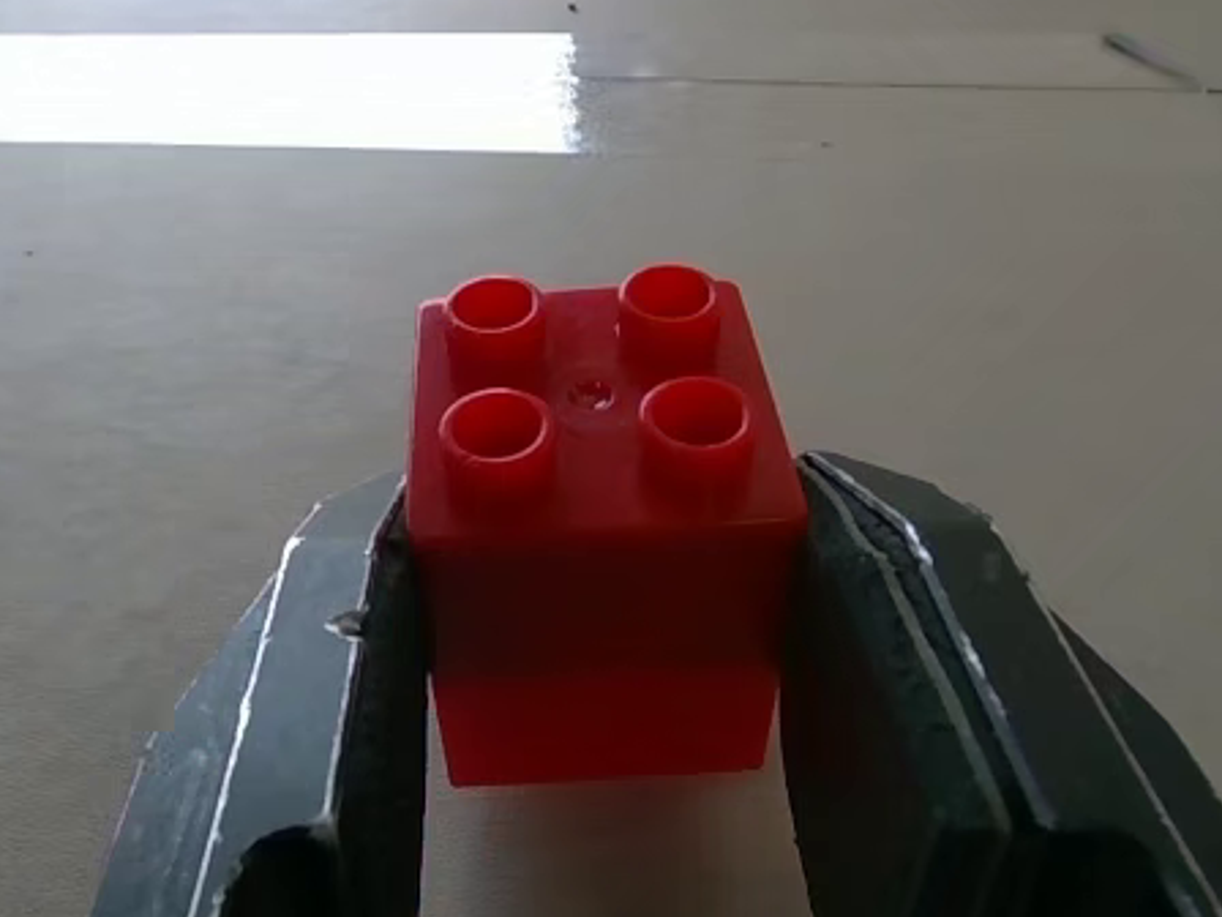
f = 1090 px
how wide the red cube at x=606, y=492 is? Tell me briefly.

1.1 inches or so.

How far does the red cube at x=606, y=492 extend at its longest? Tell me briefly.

About 1.7 inches, I think.

